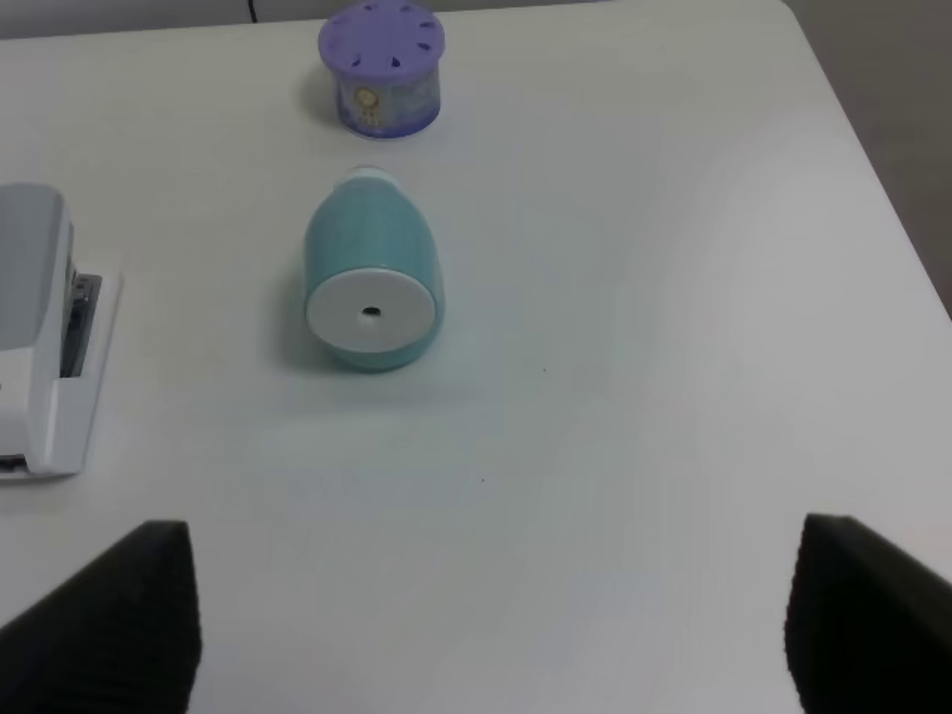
<question>How wide is the pencil sharpener, so I know how far to open the claw, in millimetres?</question>
<answer>61</answer>
<question>how big is the pencil sharpener lengthwise
[millimetres]</question>
<answer>100</answer>
<question>For this image, determine the depth of the stapler. [millimetres]</question>
<answer>394</answer>
<question>What is the depth value of the pencil sharpener, in millimetres?</question>
<answer>394</answer>
